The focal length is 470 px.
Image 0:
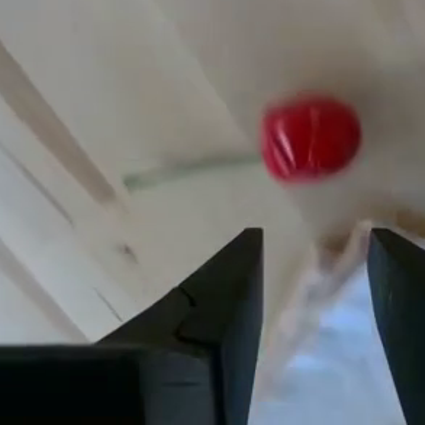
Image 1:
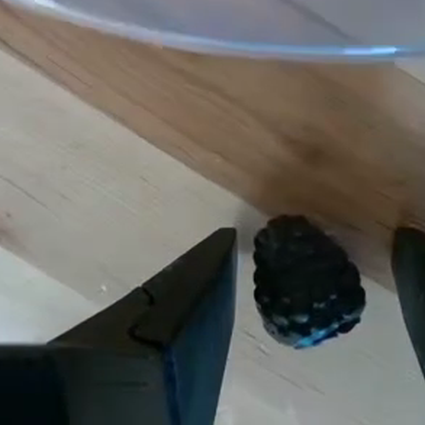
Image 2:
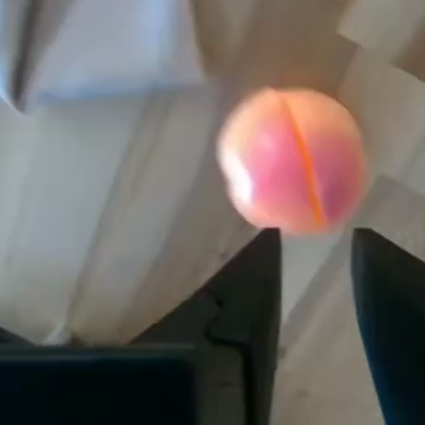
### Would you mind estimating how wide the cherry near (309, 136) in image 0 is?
About 0.03 metres across.

